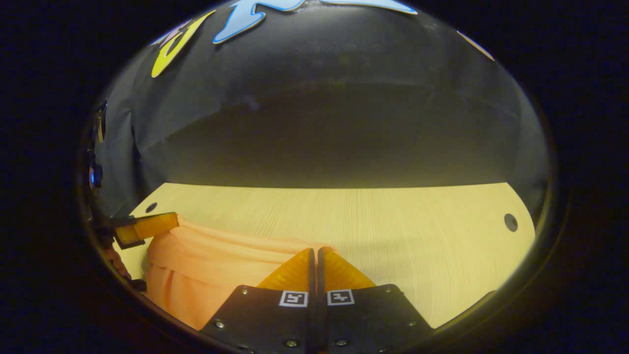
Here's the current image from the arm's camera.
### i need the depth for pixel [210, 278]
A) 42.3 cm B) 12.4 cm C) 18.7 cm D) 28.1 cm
B)

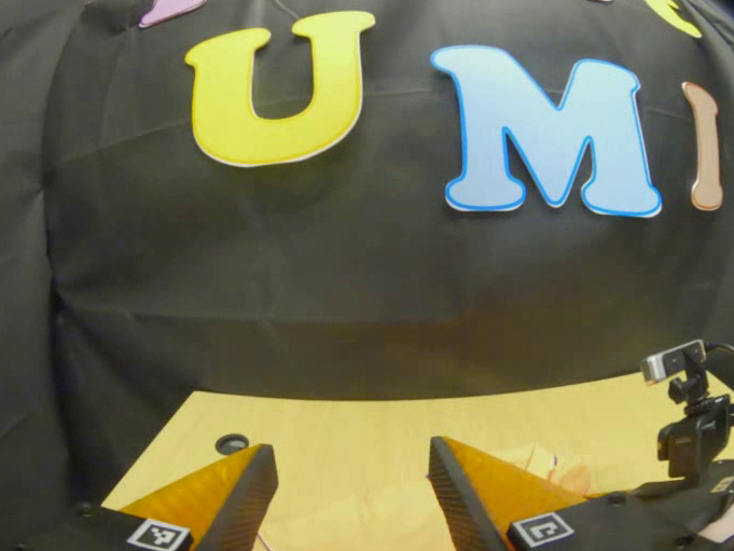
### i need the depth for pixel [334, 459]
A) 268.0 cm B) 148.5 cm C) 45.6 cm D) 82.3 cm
C)

